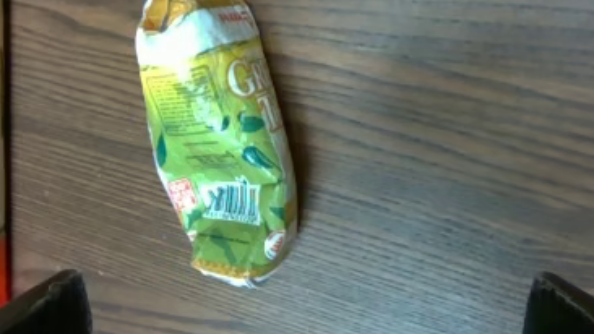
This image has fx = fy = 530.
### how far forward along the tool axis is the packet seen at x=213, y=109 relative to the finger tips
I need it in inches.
5.0 in

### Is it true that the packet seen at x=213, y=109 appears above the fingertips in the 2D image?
yes

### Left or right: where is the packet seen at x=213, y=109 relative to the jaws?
left

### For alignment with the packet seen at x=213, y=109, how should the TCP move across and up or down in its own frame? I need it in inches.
left by 1.5 in / down by 0.8 in

